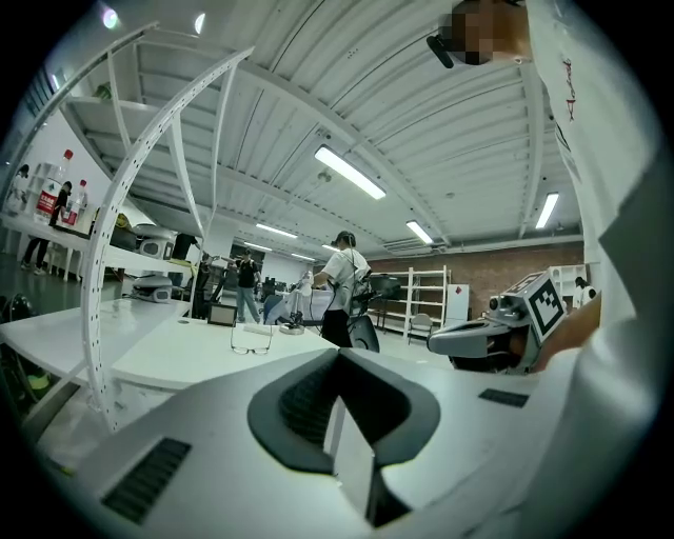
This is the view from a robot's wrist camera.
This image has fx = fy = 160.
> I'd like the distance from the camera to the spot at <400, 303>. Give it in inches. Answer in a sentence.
The spot at <400, 303> has a depth from the camera of 177.0 in.
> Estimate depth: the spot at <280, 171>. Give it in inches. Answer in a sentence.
The distance from the camera to the spot at <280, 171> is 95.8 in.
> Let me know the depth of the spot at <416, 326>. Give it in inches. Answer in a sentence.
The range from the camera to the spot at <416, 326> is 136.5 in.
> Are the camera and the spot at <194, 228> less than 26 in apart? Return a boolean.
false
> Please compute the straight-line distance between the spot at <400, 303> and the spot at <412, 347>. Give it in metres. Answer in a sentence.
The actual distance between the spot at <400, 303> and the spot at <412, 347> is close to 1.632 m.
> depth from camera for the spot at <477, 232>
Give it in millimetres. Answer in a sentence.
The range from the camera to the spot at <477, 232> is 3225 mm.
